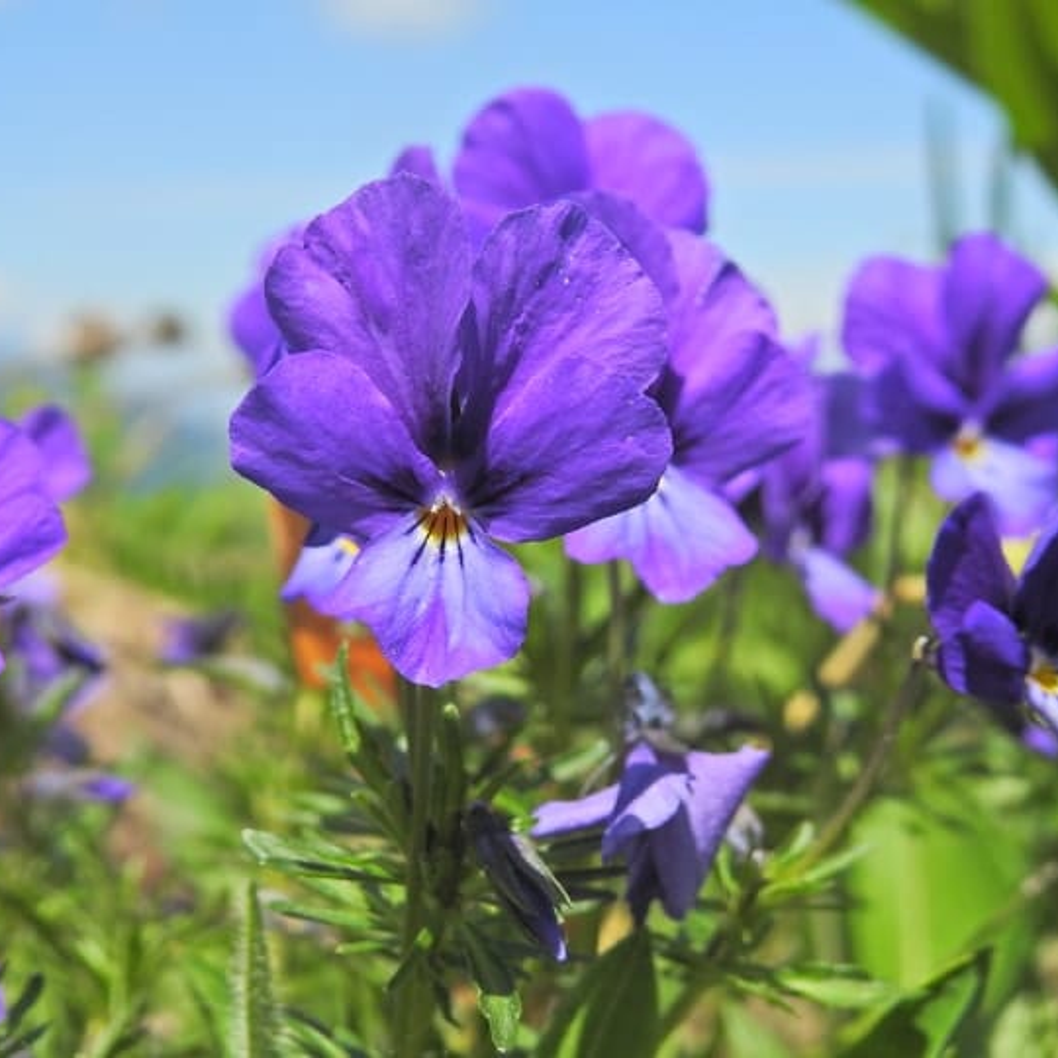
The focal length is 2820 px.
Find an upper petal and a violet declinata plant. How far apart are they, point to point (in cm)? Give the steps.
Upper petal: at (559, 379), depth ≈ 18.7 cm
Violet declinata plant: at (455, 406), depth ≈ 19.1 cm
Difference in the image plane ≈ 0.7 cm
Depth difference = 19.1 - 18.7 = 0.4 cm
Distance = √(difference in the image plane² + depth difference²) = √(0.7² + 0.4²) = 0.8 cm
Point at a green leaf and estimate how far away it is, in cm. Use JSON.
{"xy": [925, 1013], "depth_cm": 22.2}
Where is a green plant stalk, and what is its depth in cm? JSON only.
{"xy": [416, 868], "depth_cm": 19.7}
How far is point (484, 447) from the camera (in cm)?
19.0
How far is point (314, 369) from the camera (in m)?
0.184
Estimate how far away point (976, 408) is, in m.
0.256
